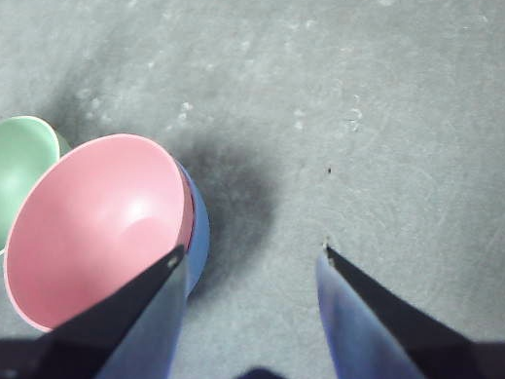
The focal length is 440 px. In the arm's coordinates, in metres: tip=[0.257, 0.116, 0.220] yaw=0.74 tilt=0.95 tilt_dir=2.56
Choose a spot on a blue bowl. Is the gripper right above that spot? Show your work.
Blue bowl: at (200, 235)
Where the gripper would land: (346, 357)
Offset right in the image ≈ -0.092 m
Offset up in the image ≈ 0.079 m
Image right, in the arm's axes = (cos(yaw), sin(yaw)) = (cos(0.74), sin(0.74)) = (0.738, 0.674)
Image up, in the arm's axes = (-sin(yaw), cos(yaw)) = (-0.674, 0.738)
Move = offset right · image right + offset up · image up = -0.092 · (0.738, 0.674) + 0.079 · (-0.674, 0.738) = (-0.121, -0.004) m
Target = tip + move = (0.257, 0.116) + (-0.121, -0.004) = (0.136, 0.112) m
Distance to move = √((-0.121)² + (-0.004)²) = 0.121 m
Lined up (within 0.02 m)? 0.121 ≥ 0.02, so no
